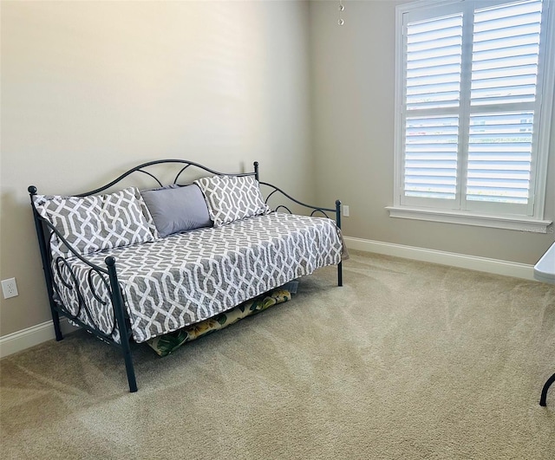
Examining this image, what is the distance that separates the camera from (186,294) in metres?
2.21

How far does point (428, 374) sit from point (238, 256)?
1.19m

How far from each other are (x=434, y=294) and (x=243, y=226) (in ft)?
4.77

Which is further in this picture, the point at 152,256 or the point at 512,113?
the point at 512,113

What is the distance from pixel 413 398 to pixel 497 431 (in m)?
0.35

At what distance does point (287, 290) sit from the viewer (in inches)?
121

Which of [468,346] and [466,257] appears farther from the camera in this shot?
[466,257]

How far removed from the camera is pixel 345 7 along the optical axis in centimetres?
377

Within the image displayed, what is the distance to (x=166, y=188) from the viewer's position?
9.80 feet

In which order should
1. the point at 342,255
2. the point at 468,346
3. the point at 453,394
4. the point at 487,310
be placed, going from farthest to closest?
the point at 342,255 → the point at 487,310 → the point at 468,346 → the point at 453,394

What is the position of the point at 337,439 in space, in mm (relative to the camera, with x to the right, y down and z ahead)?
(237, 826, 1647)

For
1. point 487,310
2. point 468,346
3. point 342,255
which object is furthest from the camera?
point 342,255

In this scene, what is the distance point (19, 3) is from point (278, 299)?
7.68 feet

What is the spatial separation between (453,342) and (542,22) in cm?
222

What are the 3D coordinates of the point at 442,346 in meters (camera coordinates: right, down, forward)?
(0.91, 0.64, 2.29)

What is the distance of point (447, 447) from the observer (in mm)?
1576

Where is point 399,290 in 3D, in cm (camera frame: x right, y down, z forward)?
(90, 45, 309)

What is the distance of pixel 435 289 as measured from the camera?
10.1 feet

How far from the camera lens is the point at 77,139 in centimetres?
264

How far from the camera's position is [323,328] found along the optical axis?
256 cm

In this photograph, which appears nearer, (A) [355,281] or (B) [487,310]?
(B) [487,310]

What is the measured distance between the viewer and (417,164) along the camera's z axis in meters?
3.59

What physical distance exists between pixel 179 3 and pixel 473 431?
126 inches
